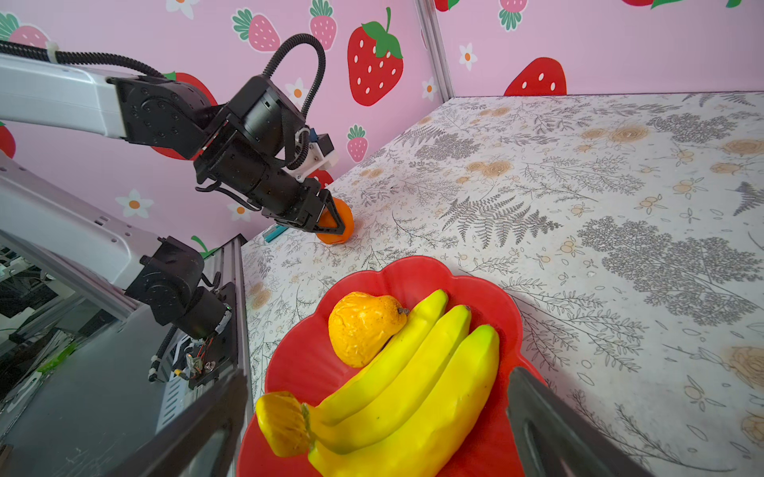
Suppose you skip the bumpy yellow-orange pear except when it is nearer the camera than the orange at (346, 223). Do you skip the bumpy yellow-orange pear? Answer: no
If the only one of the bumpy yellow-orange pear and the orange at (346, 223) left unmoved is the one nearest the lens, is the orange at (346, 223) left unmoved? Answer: no
